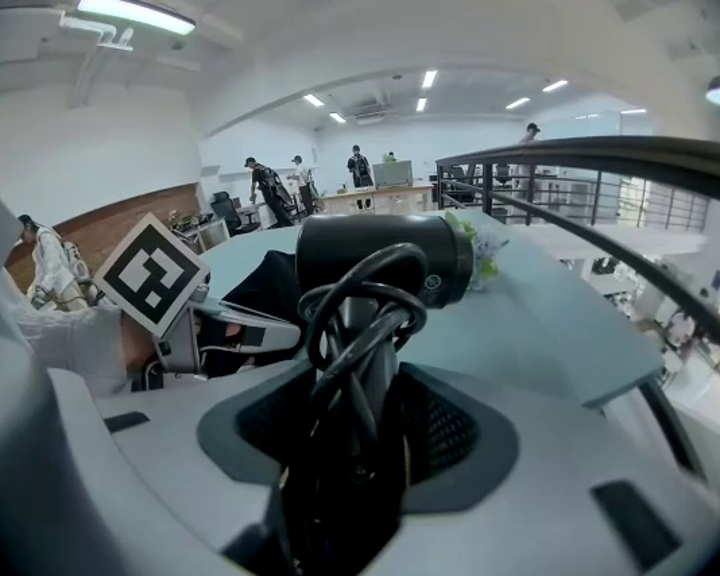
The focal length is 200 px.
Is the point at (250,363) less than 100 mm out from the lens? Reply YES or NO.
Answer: NO.
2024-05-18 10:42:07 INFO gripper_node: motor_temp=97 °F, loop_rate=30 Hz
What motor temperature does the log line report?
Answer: The log line reports a motor temperature of 97 °F.
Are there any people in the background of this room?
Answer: Yes, several people can be seen in the background.
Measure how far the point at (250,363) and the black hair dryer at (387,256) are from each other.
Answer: About 210 mm.
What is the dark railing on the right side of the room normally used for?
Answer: Keeping people from falling
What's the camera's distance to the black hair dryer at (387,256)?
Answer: Roughly 100 mm.
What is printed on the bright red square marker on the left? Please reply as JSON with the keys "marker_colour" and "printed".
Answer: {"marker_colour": "black and white, not red", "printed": "a blocky square-coded pattern"}
